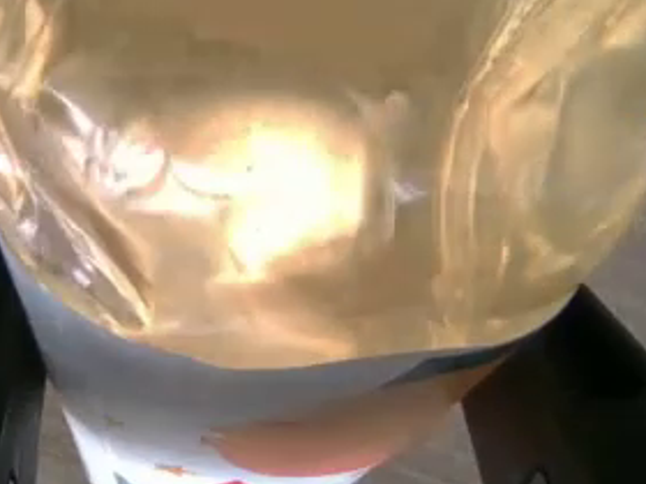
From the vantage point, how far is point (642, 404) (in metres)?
0.09

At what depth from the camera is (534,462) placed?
89 millimetres

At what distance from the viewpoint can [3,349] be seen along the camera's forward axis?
81mm

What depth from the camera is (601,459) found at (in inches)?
3.12

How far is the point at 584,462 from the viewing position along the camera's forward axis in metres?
0.08

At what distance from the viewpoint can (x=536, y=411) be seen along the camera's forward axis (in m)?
0.09

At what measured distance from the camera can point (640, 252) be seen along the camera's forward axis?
0.758 ft
